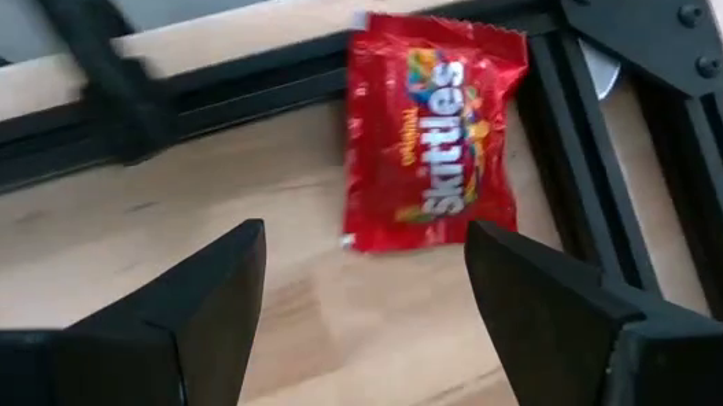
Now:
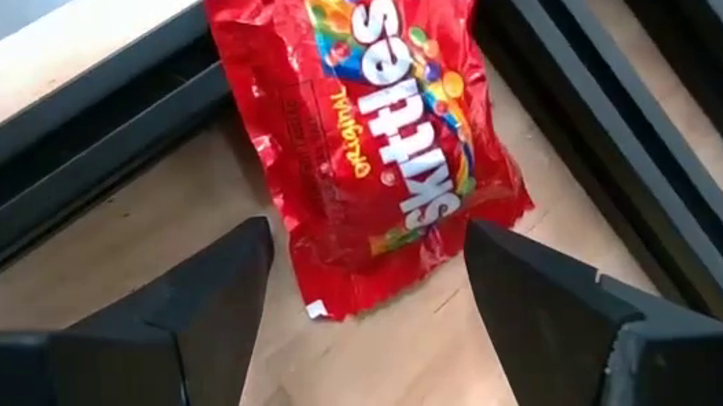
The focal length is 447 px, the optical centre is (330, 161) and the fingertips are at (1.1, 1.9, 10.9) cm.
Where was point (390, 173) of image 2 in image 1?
[423, 169]
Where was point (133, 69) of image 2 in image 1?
[298, 57]
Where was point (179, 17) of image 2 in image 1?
[333, 35]
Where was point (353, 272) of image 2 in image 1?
[380, 225]
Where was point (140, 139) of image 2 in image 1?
[282, 98]
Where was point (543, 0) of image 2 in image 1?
[568, 97]
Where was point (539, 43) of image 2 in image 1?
[554, 123]
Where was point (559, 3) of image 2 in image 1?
[579, 102]
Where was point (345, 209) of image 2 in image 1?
[388, 182]
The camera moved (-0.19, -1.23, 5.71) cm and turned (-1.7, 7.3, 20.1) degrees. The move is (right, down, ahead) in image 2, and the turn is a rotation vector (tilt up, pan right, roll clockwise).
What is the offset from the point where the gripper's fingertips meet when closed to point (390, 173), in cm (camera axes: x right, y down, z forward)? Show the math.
Match in image 1: (423, 169)
Lens distortion: small
Corrected for the turn = (423, 169) rotated by (1.7, -7.3, -20.1) degrees = (361, 134)
Shift in y = 134 - 173 = -39 px
Pixels from centre = 134 - 161 = -27 px
Depth = (focal length × move down - pixels from centre × move ahead) / shift = (447 × (-1.23) - (-27) × 5.71) / (-39) = (-549.81 - (-154.17)) / (-39) = -395.64 / (-39) = 10.1 cm
Right of the camera = (x - centre x) × depth / focal length = (390 - 330) × 10.1 / 447 = 1.4 cm
Down from the camera = (y - centre y) × depth / focal length = (173 - 161) × 10.1 / 447 = 0.3 cm
From the fingertips = (right, down, depth) - fingertips = (1.4, 0.3, 10.1) - (1.1, 1.9, 10.9) = (0.3, -1.6, -0.8) cm
Between the fingers? maybe
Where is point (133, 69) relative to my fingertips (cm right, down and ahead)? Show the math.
Match in image 1: (298, 57)
Lens distortion: small
Corrected for the turn = (298, 57) rotated by (1.7, -7.3, -20.1) degrees = (203, 69)
Shift in x = 203 - 133 = 70 px
Pixels from centre = 203 - 330 = -127 px
Depth = (focal length × move right - pixels from centre × move ahead) / shift = (447 × (-0.19) - (-127) × 5.71) / 70 = (-84.93 - (-725.17)) / 70 = 640.24 / 70 = 9.1 cm
Right of the camera = (x - centre x) × depth / focal length = (133 - 330) × 9.1 / 447 = -4.0 cm
Down from the camera = (y - centre y) × depth / focal length = (69 - 161) × 9.1 / 447 = -1.9 cm
From the fingertips = (right, down, depth) - fingertips = (-4.0, -1.9, 9.1) - (1.1, 1.9, 10.9) = (-5.1, -3.8, -1.8) cm
Between the fingers? no
